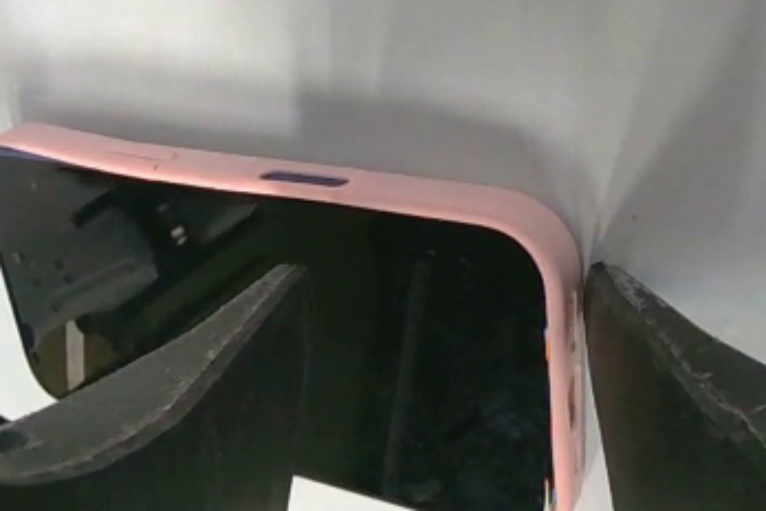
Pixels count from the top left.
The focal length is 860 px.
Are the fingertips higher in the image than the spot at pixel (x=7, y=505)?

Yes.

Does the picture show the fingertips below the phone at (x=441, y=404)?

No.

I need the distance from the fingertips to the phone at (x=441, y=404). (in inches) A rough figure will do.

My estimate: 1 inch.

